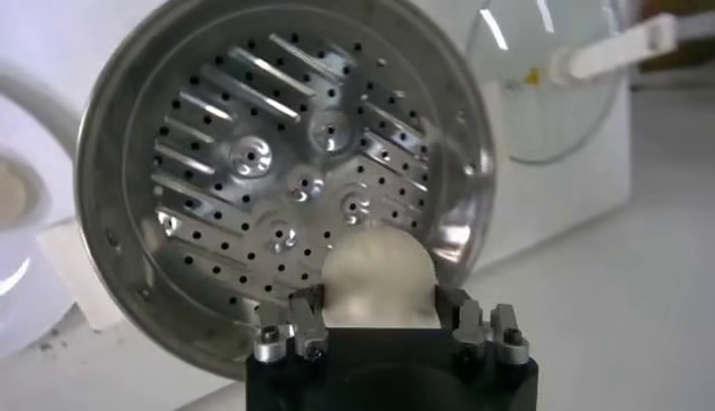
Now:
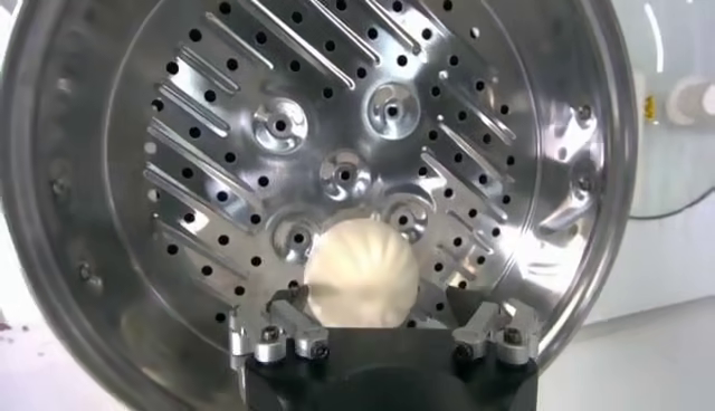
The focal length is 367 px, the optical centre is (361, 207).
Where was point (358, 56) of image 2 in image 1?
[298, 96]
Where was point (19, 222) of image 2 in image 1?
[101, 265]
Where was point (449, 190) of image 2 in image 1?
[382, 178]
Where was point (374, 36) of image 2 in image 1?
[308, 79]
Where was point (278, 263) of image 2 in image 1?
[268, 254]
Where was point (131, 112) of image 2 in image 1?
[139, 168]
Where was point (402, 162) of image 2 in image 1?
[345, 165]
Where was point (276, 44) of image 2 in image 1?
[237, 99]
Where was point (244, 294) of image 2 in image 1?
[246, 281]
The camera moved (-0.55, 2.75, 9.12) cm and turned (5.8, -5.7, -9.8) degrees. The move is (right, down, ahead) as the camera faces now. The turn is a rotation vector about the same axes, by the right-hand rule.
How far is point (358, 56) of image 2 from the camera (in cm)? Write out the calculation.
Same point in image 1: (298, 96)
Lens distortion: small
Without the rotation = (298, 96) rotated by (-5.8, 5.7, 9.8) degrees = (352, 131)
Disparity in y = 131 - 56 = 75 px
Pixels from centre = 131 - 207 = -76 px
Depth = (focal length * move down - pixels from centre * move ahead) / disparity = (367 * 2.75 - (-76) * 9.12) / 75 = (1009.25 - (-693.12)) / 75 = 1702.37 / 75 = 22.7 cm
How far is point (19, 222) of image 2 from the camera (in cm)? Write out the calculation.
Same point in image 1: (101, 265)
Lens distortion: small
Without the rotation = (101, 265) rotated by (-5.8, 5.7, 9.8) degrees = (140, 258)
Disparity in x = 140 - 19 = 121 px
Pixels from centre = 140 - 361 = -221 px
Depth = (focal length * move right - pixels from centre * move ahead) / disparity = (367 * (-0.55) - (-221) * 9.12) / 121 = (-201.85 - (-2015.52)) / 121 = 1813.67 / 121 = 15.0 cm
